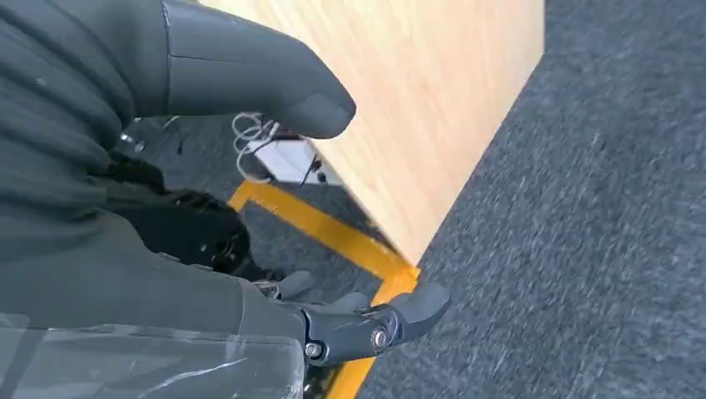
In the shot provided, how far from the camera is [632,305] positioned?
1.715 feet

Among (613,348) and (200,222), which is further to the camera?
(613,348)

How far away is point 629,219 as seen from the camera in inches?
22.83

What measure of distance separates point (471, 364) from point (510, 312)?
105mm

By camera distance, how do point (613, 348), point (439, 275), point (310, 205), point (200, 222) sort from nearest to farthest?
point (200, 222), point (613, 348), point (439, 275), point (310, 205)

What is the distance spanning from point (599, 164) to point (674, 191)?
0.11 m

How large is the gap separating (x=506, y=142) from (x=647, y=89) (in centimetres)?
26.7

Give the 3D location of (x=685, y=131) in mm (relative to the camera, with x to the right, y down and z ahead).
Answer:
(570, -121, 613)

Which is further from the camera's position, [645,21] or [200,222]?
[645,21]

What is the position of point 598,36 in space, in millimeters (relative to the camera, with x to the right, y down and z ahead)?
(535, -364, 780)

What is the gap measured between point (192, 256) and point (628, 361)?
581mm

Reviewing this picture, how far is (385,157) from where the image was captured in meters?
0.49

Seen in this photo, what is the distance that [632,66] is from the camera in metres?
0.71

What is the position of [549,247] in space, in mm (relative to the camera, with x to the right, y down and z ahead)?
(333, 77, 608)

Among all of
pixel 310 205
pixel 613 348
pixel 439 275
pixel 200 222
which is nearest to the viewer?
pixel 200 222

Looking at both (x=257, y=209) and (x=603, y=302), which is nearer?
(x=603, y=302)

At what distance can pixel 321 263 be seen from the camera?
2.544 ft

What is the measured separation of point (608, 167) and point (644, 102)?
0.16 meters

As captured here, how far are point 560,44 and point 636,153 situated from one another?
1.069 feet

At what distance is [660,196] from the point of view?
58.0 cm

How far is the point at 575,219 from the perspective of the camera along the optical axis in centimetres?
61.3

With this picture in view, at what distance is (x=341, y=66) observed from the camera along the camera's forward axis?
0.38m

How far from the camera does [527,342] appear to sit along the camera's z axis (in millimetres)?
549
